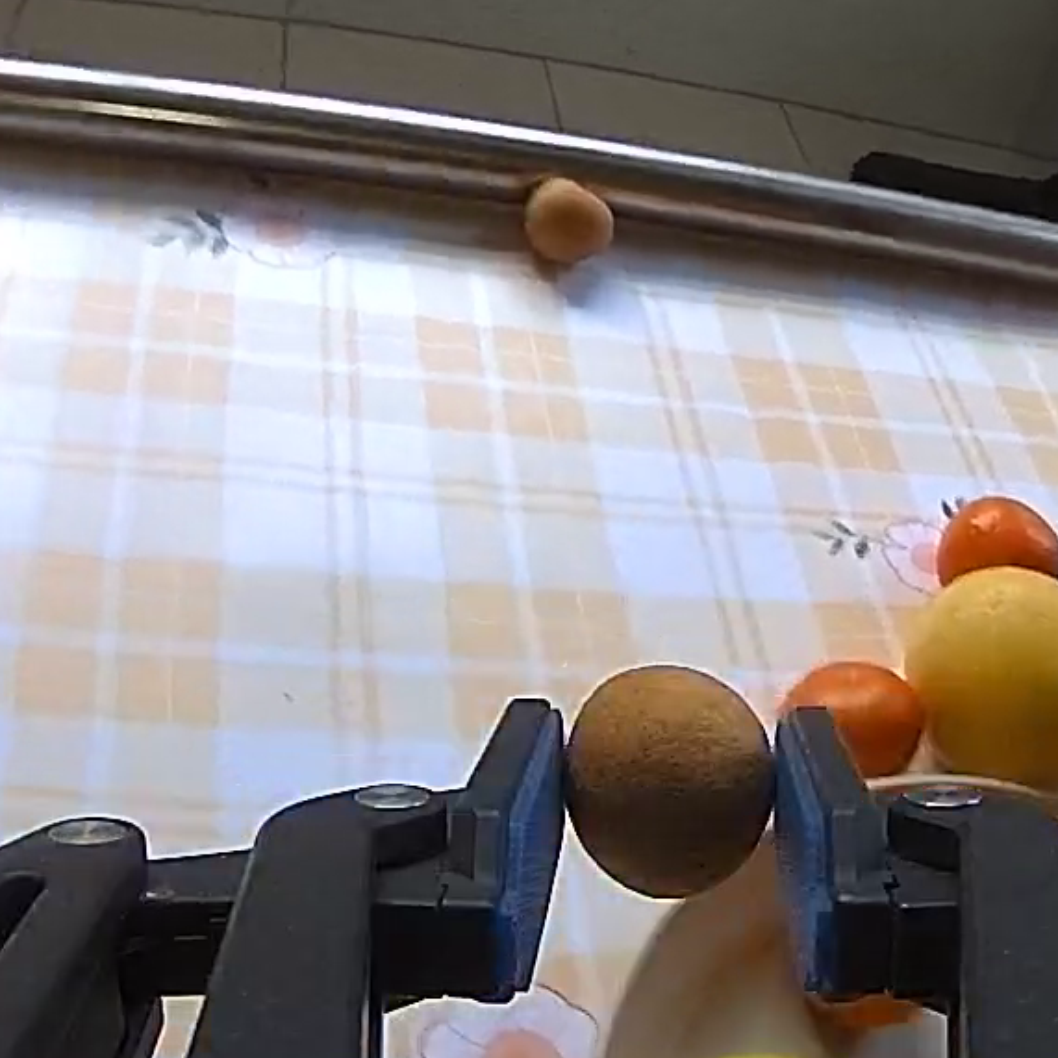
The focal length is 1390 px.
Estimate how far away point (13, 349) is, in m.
0.35
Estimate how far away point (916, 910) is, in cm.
9.9
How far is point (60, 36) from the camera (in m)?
1.30
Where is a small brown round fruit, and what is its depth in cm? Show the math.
Pixel: (669, 747)
Endpoints: (667, 666), (667, 897)
Apparent span = 897 − 666 = 231 px
Physical span ≈ 2.4 cm
Distance = focal length × physical span / apparent span = 1390 × 2.4 / 231 = 14.4 cm
